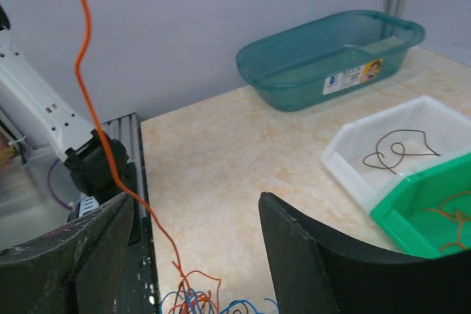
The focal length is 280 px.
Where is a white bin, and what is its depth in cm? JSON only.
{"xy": [423, 114], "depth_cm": 43.0}
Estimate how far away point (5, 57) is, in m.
0.377
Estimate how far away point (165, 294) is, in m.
0.386
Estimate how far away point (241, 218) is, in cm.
44.7
